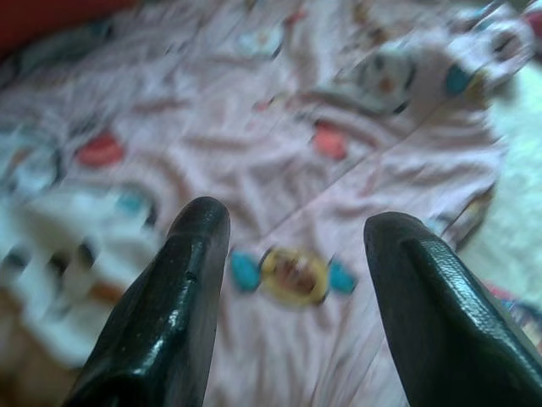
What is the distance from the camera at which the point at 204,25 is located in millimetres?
711

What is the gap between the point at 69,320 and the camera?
11.46 inches

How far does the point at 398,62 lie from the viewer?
56.4 centimetres

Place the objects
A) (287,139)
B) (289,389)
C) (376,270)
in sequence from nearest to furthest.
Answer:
(376,270), (289,389), (287,139)

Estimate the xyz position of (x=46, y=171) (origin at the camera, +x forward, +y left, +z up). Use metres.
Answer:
(0.420, 0.284, 0.041)

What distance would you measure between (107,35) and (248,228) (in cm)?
56.2

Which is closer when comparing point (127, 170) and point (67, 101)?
point (127, 170)

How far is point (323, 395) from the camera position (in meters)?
0.299

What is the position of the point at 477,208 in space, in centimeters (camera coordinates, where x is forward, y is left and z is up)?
(46.1, -27.7, -0.5)

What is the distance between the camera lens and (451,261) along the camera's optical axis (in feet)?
0.221

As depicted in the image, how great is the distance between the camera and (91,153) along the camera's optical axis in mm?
453

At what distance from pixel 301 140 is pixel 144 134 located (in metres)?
0.225

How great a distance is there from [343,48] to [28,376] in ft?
2.547

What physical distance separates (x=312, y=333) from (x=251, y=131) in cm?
26.6

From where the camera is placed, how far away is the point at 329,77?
63.2 centimetres

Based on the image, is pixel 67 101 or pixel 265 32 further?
pixel 265 32

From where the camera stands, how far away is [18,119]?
0.461 metres

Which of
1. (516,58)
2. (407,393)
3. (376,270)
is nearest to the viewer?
(407,393)

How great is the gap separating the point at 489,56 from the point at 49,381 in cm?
99.2

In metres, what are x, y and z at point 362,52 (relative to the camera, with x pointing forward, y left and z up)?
(0.770, -0.202, 0.346)

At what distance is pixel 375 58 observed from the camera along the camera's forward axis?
1.850 ft

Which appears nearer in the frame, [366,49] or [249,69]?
[249,69]

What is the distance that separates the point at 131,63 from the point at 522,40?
850mm
